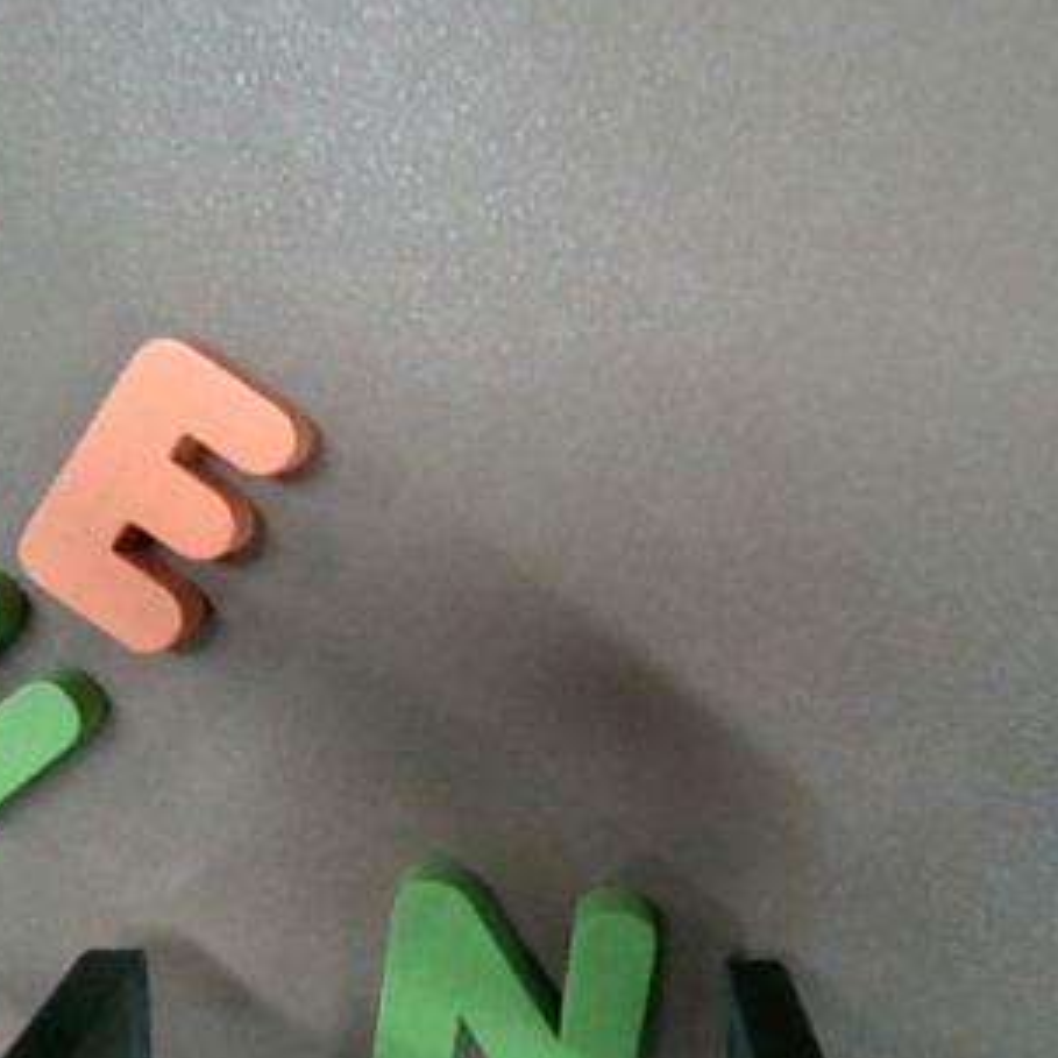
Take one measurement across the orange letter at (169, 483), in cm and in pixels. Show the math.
Actual size: about 3.1 cm
Endpoints: (85, 615), (240, 375)
Size in pixels = sqrt((240 - 85)^2 + (615 - 375)^2) = 286 px
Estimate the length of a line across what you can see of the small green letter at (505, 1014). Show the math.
Actual size: about 2.9 cm
Endpoints: (383, 994), (641, 1038)
Size in pixels = sqrt((641 - 383)^2 + (1038 - 994)^2) = 262 px
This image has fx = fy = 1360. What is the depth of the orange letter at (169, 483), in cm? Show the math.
Depth = focal length * actual size / size in pixels = 1360 * 3.1 / 286 = 14.7 cm
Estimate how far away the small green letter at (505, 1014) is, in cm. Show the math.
Depth = focal length * actual size / size in pixels = 1360 * 2.9 / 262 = 15.1 cm
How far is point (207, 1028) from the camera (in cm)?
16.0
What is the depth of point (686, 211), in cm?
14.4
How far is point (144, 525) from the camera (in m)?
0.14
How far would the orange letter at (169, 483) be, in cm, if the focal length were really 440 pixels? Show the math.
Depth = focal length * actual size / size in pixels = 440 * 3.1 / 286 = 4.8 cm
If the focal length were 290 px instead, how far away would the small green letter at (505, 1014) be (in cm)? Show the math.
Depth = focal length * actual size / size in pixels = 290 * 2.9 / 262 = 3.2 cm
